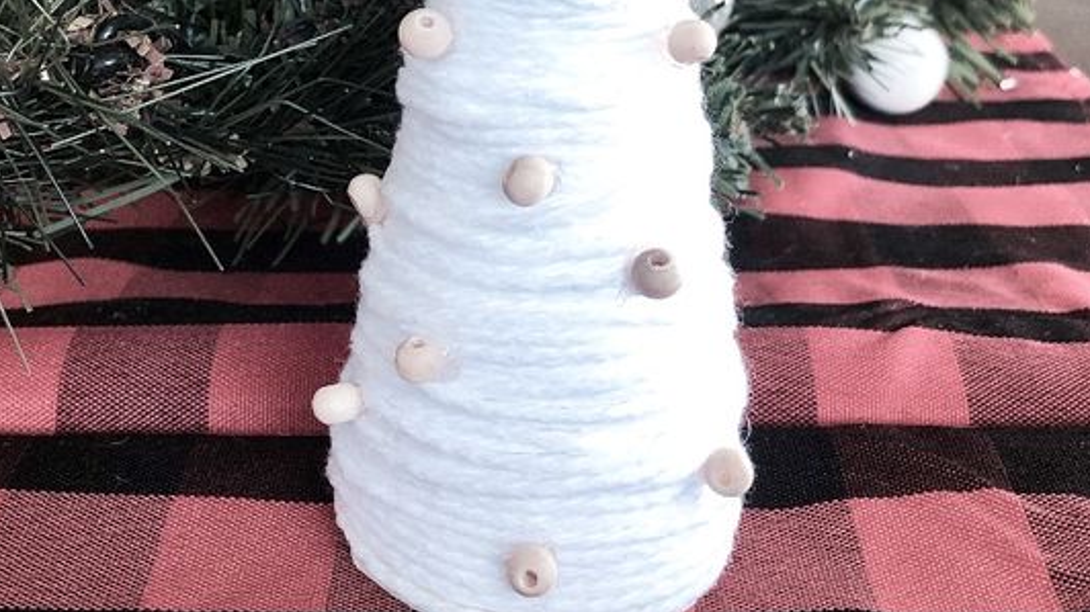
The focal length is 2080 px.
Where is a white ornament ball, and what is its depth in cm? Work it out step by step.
Location: (902, 70)
Edges: (859, 101), (945, 41)
Size in the image = √((945 − 859)² + (101 − 41)²) = 105 px
True size ≈ 2.9 cm
Distance from the camera = focal length × true size / size in the image = 2080 × 2.9 / 105 = 57.4 cm
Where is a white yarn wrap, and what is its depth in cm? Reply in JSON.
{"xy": [615, 138], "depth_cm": 39.9}
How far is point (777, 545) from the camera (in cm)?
43.2
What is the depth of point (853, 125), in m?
0.59
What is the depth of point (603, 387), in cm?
40.0
